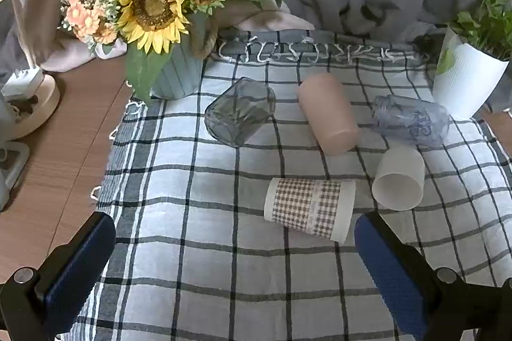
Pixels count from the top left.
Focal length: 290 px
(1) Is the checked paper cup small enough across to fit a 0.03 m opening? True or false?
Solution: False.
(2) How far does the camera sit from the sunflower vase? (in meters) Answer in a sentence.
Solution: In this image, the depth of the sunflower vase is roughly 0.455 m.
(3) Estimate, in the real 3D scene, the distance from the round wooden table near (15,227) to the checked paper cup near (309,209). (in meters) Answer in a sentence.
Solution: The distance of the round wooden table from the checked paper cup is about 0.407 m.
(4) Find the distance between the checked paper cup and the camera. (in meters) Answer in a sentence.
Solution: From the viewpoint of this photo, the checked paper cup is 0.286 m away.
